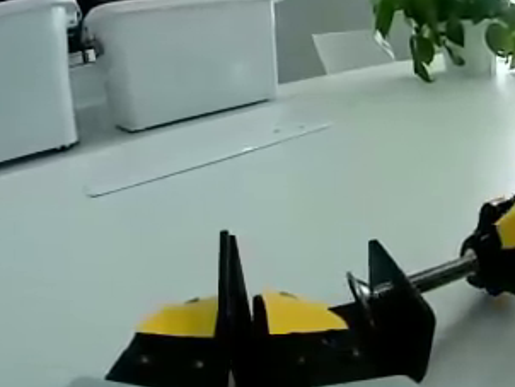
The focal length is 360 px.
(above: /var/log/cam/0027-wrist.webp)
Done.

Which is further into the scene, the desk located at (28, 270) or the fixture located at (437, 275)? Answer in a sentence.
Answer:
It would be the desk.
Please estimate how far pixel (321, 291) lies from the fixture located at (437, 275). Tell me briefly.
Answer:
63 mm or so.
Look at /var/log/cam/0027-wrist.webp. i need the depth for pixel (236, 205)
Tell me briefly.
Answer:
274 mm from the camera.
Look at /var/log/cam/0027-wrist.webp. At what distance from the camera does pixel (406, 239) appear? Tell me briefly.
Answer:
About 186 mm.
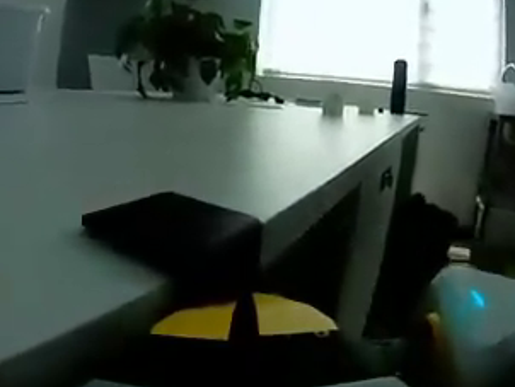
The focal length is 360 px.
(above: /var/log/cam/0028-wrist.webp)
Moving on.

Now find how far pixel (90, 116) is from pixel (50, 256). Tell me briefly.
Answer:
Around 409 mm.
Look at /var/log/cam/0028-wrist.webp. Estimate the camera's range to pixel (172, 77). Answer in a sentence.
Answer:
It's roughly 963 mm from the lens.
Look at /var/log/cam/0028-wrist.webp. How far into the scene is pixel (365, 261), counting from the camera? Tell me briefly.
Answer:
515 mm.
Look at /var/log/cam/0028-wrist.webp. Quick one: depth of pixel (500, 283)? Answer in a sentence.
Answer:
The camera is 100 mm from pixel (500, 283).
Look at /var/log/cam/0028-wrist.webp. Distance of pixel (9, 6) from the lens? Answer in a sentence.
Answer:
Its depth is about 636 mm.
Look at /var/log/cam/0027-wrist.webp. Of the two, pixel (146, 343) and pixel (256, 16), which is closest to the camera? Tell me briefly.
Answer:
Should be pixel (146, 343).
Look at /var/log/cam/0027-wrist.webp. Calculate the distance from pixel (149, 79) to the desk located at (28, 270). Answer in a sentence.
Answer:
My estimate is 502 mm.
